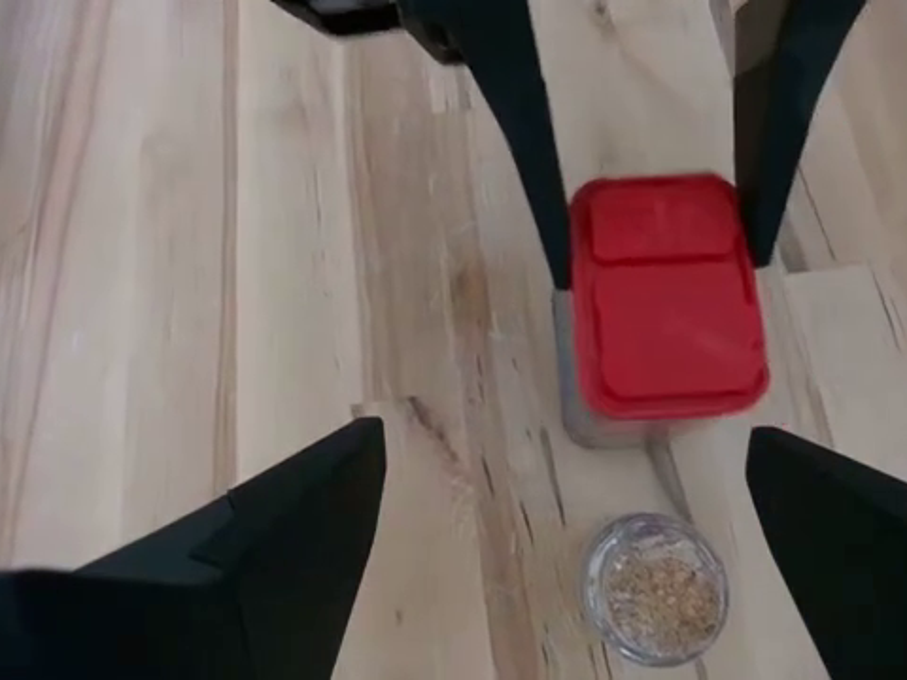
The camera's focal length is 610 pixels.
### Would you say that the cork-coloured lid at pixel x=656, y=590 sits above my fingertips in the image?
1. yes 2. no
2.

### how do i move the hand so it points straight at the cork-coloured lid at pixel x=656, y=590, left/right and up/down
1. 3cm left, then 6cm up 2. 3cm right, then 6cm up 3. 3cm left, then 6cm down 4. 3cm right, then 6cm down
4.

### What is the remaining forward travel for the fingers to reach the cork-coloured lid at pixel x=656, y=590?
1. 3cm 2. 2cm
1.

